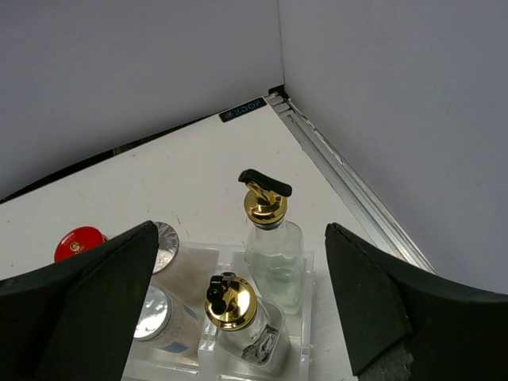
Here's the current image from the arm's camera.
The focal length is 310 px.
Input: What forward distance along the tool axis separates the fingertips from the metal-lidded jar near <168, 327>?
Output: About 2cm along the axis.
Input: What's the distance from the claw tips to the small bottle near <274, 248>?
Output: It's 14cm.
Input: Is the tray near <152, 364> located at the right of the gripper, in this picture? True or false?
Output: False
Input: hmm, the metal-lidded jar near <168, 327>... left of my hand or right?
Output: My answer: left.
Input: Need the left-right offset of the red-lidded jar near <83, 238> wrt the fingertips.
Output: Probably 22cm left.
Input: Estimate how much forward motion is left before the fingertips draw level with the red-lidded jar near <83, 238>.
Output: 13cm or so.
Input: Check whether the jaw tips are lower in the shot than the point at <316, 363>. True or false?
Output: False.
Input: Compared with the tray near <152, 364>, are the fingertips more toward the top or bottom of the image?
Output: The fingertips are nearer the top of the image than the tray near <152, 364>.
